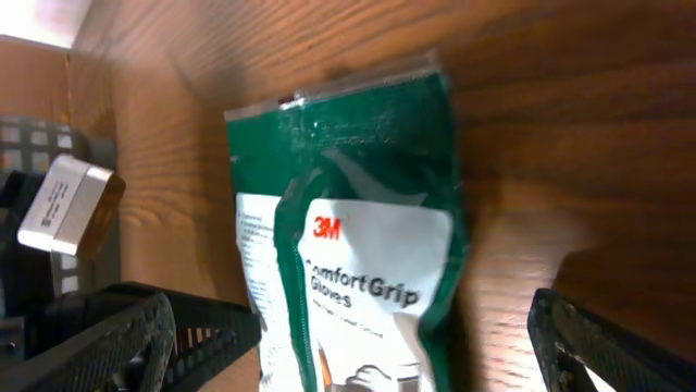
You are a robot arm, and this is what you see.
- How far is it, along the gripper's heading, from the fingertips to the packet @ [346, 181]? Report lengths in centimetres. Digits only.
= 5.4
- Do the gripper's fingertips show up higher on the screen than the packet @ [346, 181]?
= no
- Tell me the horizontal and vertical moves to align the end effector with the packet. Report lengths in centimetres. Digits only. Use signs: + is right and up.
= +0.0, +1.9
